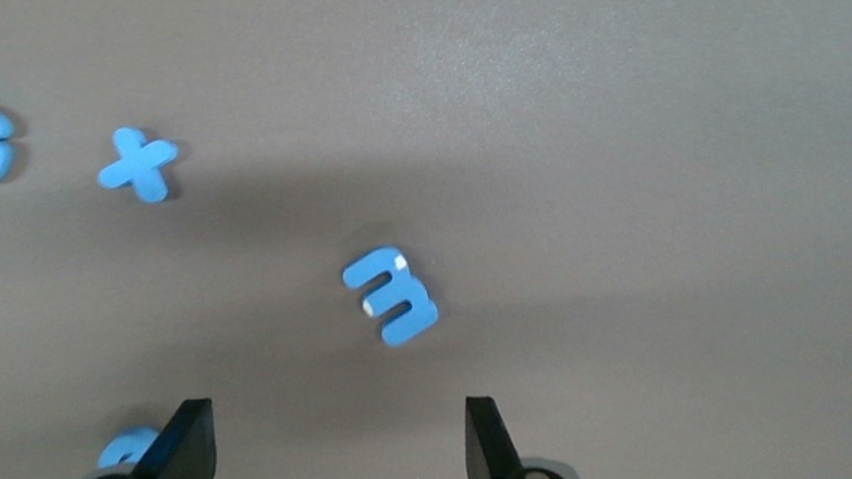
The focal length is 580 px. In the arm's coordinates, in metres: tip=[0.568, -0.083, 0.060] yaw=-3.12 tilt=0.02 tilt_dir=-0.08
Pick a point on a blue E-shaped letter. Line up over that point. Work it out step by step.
Blue E-shaped letter: pixel (391, 294)
Going straight down, the gripper lands at: (351, 340)
Offset right in the picture ≈ 0.016 m
Offset up in the picture ≈ 0.021 m
Picture right, in the arm's axes = (cos(yaw), sin(yaw)) = (cos(-3.12), sin(-3.12)) = (-1.000, -0.022)
Picture up, in the arm's axes = (-sin(yaw), cos(yaw)) = (0.022, -1.000)
Move = offset right * picture right + offset up * picture up = 0.016 * (-1.000, -0.022) + 0.021 * (0.022, -1.000) = (-0.016, -0.021) m
Goal = tip + move = (0.568, -0.083) + (-0.016, -0.021) = (0.552, -0.104) m
Length of the move = sqrt((-0.016)^2 + (-0.021)^2) = 0.026 m
Lined up before the move (within 0.02 m)? 0.026 >= 0.02, so no
